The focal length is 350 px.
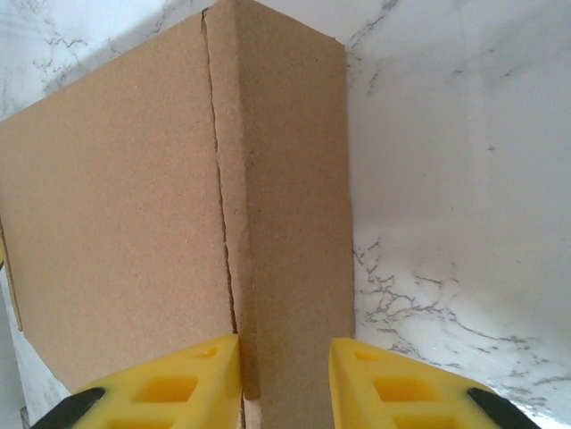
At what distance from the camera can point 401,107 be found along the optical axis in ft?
0.343

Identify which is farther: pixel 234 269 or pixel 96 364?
pixel 96 364

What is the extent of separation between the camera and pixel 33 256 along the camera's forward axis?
0.216 metres

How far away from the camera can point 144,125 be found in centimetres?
10.3

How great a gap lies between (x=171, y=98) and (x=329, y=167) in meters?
0.049

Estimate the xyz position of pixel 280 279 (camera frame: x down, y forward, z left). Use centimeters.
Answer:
(1.6, 9.2, 0.1)

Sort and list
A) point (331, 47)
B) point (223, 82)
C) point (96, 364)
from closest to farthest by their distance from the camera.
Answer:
point (223, 82) < point (331, 47) < point (96, 364)

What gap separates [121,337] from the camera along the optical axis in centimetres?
14.0

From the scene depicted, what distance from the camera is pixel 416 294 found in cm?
11.1

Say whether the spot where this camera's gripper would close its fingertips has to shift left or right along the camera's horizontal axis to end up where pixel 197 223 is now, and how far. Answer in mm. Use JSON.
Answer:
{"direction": "left", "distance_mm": 24}

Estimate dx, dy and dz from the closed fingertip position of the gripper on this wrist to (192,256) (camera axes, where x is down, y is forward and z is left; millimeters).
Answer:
(-25, 3, 26)

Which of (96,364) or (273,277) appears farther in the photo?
(96,364)

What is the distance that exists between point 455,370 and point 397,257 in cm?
3.8

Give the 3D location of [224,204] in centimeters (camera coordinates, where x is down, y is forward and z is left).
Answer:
(-0.3, 8.5, 1.5)

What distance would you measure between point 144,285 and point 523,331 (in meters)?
0.115

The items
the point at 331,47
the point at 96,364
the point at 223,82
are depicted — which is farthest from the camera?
the point at 96,364

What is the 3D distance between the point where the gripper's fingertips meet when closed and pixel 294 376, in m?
0.010

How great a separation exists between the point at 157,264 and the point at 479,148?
9.9 cm

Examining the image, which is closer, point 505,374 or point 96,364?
point 505,374

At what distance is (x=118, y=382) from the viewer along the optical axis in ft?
0.214

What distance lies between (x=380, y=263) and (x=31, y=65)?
365 millimetres

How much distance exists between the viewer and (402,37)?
0.101m

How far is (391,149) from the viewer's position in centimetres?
10.9

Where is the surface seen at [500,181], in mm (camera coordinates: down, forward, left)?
(-9, 91, -56)

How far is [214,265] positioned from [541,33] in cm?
9.5

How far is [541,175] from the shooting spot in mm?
85

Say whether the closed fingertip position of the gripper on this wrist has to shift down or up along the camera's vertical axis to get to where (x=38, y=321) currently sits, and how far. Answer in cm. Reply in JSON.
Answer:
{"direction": "down", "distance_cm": 3.3}
